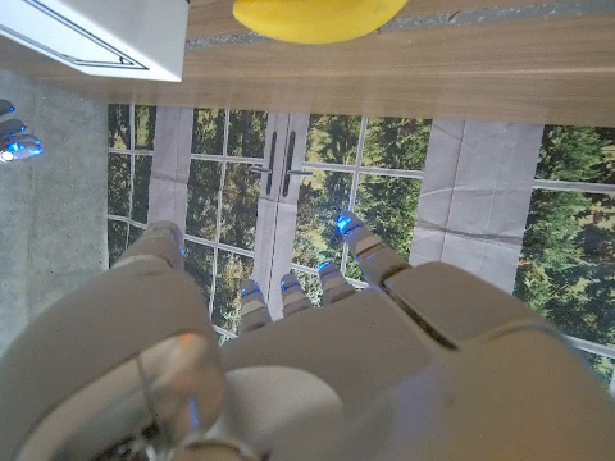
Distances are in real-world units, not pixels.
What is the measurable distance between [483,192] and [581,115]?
0.436ft

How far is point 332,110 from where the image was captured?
541mm

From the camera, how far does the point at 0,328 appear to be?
0.728 meters

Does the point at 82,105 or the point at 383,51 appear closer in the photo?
the point at 383,51

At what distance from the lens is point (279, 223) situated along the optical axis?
623 mm

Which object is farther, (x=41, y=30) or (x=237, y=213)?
(x=237, y=213)

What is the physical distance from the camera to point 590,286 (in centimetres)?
41.9

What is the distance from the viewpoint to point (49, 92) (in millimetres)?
741

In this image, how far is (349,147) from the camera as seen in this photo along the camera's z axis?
557mm

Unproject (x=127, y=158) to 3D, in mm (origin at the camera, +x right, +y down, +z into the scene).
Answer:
(-559, -206, 859)

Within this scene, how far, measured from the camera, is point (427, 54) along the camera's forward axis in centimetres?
30.7

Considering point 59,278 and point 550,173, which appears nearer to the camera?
point 550,173

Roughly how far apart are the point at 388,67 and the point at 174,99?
0.529m

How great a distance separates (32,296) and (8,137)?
753 mm

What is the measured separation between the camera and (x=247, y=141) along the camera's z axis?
0.655 m

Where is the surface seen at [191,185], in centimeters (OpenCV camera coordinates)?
(-30.5, -10.9, 73.6)

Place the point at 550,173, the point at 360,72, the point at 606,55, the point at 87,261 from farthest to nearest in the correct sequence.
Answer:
the point at 87,261 → the point at 550,173 → the point at 360,72 → the point at 606,55

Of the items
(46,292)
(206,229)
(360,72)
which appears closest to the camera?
(360,72)

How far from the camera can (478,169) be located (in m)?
0.473

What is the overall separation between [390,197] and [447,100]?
166 millimetres

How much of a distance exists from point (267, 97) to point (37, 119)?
26.42 inches

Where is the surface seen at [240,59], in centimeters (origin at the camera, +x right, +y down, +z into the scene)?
(-9.4, -21.6, 39.4)

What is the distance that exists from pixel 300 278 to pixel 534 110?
44.5 centimetres
